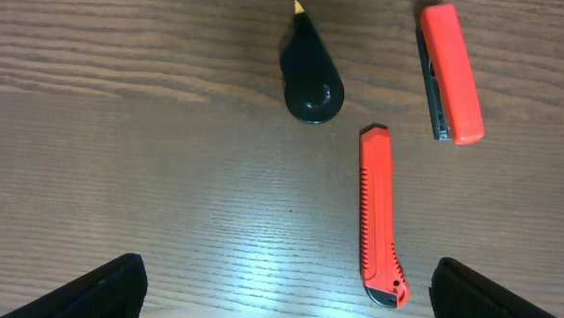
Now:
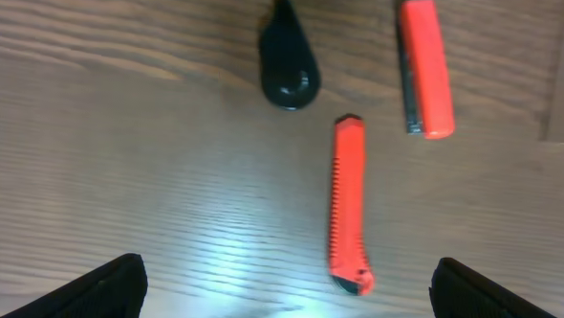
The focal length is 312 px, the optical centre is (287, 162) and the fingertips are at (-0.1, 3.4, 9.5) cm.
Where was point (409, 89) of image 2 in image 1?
[434, 95]
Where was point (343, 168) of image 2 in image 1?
[371, 178]
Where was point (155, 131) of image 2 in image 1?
[186, 152]
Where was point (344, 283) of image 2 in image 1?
[379, 295]
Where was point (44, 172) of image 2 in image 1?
[86, 195]
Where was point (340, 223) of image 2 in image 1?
[371, 234]
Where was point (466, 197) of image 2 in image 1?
[502, 202]
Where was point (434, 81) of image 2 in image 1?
[459, 86]
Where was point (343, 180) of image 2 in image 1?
[371, 190]
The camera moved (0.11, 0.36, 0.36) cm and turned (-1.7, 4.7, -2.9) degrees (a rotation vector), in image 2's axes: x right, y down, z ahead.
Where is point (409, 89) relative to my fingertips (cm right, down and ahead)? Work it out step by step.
Match in image 1: (434, 95)
Lens distortion: small
Corrected for the turn = (434, 95) rotated by (1.7, -4.7, 2.9) degrees = (408, 94)
Disparity in y = 94 - 89 = 5 px, too small to triangulate
Estimated depth ≈ 25.2 cm
Right of the camera = (x - centre x) × depth / focal length = (409 - 287) × 25.2 / 312 = 9.9 cm
Down from the camera = (y - centre y) × depth / focal length = (89 - 162) × 25.2 / 312 = -5.9 cm
Offset = (right, down, depth) - fingertips = (9.9, -5.9, 25.2) - (-0.1, 3.4, 9.5) = (10.0, -9.3, 15.7) cm
Is that point where the fingertips would close? no
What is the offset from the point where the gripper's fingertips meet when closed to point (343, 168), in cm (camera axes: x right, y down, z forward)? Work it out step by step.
Match in image 1: (371, 178)
Lens distortion: small
Corrected for the turn = (371, 178) rotated by (1.7, -4.7, 2.9) degrees = (343, 172)
Disparity in y = 172 - 168 = 4 px, too small to triangulate
Estimated depth ≈ 25.4 cm
Right of the camera = (x - centre x) × depth / focal length = (343 - 287) × 25.4 / 312 = 4.6 cm
Down from the camera = (y - centre y) × depth / focal length = (168 - 162) × 25.4 / 312 = 0.5 cm
Offset = (right, down, depth) - fingertips = (4.6, 0.5, 25.4) - (-0.1, 3.4, 9.5) = (4.7, -2.9, 15.9) cm
Is that point where the fingertips would close? no
